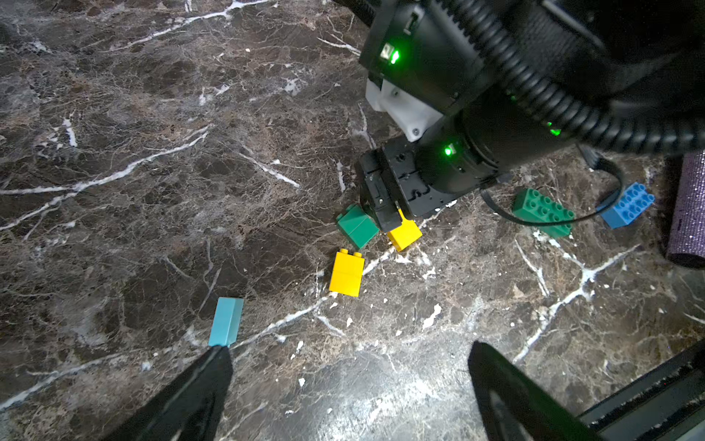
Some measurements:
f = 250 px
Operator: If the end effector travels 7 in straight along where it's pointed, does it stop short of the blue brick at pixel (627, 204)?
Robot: yes
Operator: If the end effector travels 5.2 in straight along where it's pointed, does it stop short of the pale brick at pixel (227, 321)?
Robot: no
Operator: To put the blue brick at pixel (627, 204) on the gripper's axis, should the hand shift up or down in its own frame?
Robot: down
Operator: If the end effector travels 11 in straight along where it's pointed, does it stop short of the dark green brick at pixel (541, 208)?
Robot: no
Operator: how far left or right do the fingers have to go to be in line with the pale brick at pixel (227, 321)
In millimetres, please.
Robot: left by 107 mm
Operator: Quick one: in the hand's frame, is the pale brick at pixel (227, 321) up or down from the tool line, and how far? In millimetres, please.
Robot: down by 94 mm
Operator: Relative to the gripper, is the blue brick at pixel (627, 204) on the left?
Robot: no
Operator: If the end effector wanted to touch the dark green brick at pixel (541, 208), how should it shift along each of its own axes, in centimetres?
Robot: right by 24.5 cm, down by 4.5 cm, forward by 21.6 cm
